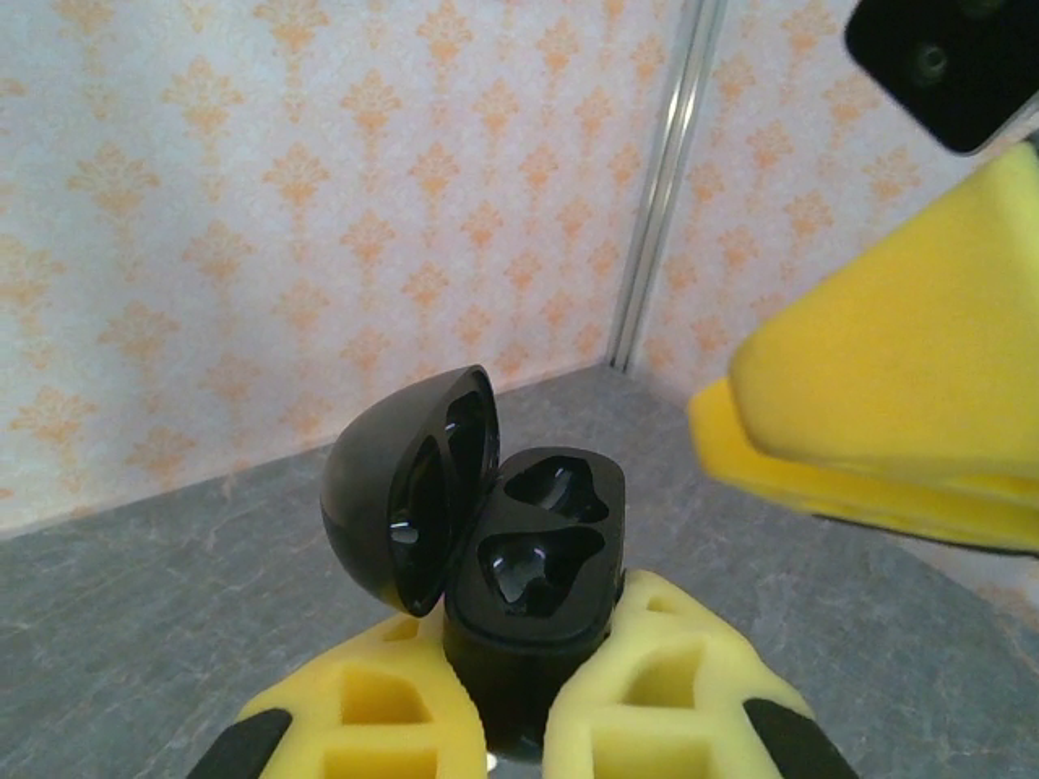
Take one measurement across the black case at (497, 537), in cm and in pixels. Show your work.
Actual size ~ 4.0 cm
Edge pixels: (386, 399), (592, 654)
Apparent size = sqrt((592 - 386)**2 + (654 - 399)**2) = 328 px
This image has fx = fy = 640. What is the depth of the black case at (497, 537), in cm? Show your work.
Depth = focal length * actual size / apparent size = 640 * 4.0 / 328 = 7.8 cm
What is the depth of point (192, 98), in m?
0.484
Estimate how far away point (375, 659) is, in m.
0.067
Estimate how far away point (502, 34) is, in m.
0.624
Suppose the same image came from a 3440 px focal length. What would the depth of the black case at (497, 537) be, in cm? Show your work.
Depth = focal length * actual size / apparent size = 3440 * 4.0 / 328 = 42.0 cm
